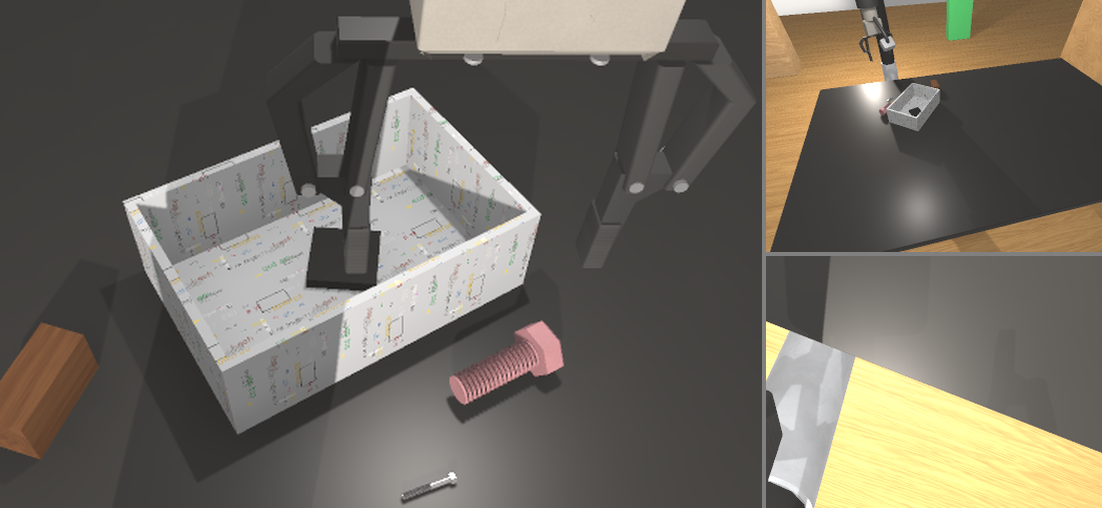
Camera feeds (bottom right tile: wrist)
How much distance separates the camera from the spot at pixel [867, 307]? The distance between the lens and the spot at pixel [867, 307] is 0.34 m.
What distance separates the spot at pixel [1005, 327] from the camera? The spot at pixel [1005, 327] lies at roughly 0.35 m from the camera.
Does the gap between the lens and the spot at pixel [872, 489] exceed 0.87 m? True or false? true
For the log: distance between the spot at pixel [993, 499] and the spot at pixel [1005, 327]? The spot at pixel [993, 499] and the spot at pixel [1005, 327] are 1.24 m apart.
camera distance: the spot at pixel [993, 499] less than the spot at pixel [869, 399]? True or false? false
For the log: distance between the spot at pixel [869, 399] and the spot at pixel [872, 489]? As the crow flies, the spot at pixel [869, 399] to the spot at pixel [872, 489] is 0.37 m.
